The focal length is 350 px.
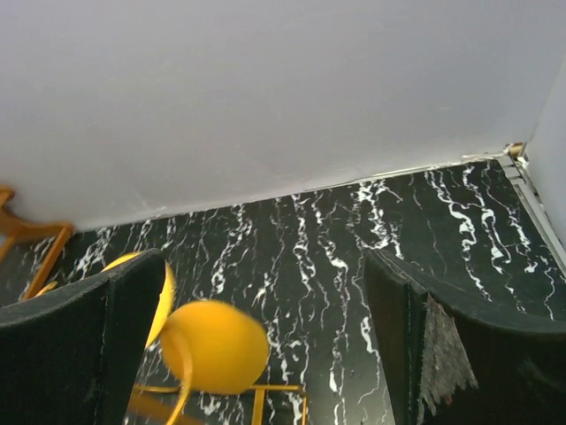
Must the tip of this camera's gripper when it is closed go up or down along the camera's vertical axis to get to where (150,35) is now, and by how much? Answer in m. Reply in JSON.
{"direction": "up", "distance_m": 0.278}

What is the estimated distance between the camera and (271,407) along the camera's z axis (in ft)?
1.57

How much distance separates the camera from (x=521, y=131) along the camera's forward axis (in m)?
0.62

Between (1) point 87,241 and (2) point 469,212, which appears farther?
(1) point 87,241

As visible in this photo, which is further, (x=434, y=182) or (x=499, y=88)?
(x=434, y=182)

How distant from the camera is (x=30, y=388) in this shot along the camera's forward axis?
0.07 meters

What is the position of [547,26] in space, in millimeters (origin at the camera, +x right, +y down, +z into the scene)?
(373, -267, 487)

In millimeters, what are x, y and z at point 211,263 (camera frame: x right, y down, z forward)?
(-135, 89, 655)

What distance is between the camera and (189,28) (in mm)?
493

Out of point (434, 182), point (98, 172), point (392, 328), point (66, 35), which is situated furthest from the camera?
point (98, 172)

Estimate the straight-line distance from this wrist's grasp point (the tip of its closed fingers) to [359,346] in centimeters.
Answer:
40.6

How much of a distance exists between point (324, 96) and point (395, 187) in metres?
0.22

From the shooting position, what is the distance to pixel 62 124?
0.61 metres

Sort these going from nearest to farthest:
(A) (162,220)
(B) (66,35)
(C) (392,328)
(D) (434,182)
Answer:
(C) (392,328), (B) (66,35), (D) (434,182), (A) (162,220)

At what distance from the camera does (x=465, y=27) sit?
19.31 inches

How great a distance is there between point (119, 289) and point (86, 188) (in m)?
0.73

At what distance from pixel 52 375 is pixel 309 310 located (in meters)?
0.50

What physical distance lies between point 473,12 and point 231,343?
52.6 centimetres

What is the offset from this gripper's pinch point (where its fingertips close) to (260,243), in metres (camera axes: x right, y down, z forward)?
(-0.035, 0.036, 0.505)

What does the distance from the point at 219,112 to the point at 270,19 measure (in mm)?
175

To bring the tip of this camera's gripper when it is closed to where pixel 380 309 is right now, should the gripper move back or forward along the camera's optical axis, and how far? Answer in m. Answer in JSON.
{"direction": "back", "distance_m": 0.022}

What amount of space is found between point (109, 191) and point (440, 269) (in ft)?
2.18

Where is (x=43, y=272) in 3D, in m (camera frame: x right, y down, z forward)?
(-0.508, 0.119, 0.729)

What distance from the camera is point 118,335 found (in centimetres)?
10.5

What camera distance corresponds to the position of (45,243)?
80.5 cm

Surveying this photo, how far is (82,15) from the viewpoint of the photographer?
1.572 ft
